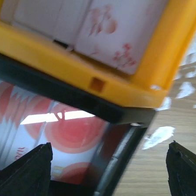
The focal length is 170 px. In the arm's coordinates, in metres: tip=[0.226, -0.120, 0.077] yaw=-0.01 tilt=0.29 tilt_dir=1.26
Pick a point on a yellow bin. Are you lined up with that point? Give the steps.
Yellow bin: pixel (113, 89)
Going straight down, the gripper lands at: (102, 117)
Error right in the picture ≈ 0.003 m
Error up in the picture ≈ 0.037 m
Picture right, in the arm's axes = (cos(yaw), sin(yaw)) = (cos(-0.01), sin(-0.01)) = (1.000, -0.010)
Picture up, in the arm's axes = (-sin(yaw), cos(yaw)) = (0.010, 1.000)
Move = error right * picture right + error up * picture up = 0.003 * (1.000, -0.010) + 0.037 * (0.010, 1.000) = (0.003, 0.037) m
Target = tip + move = (0.226, -0.120) + (0.003, 0.037) = (0.229, -0.083) m
Length of the move = sqrt(0.003^2 + 0.037^2) = 0.037 m
Lined up (within 0.02 m)? 0.037 >= 0.02, so no
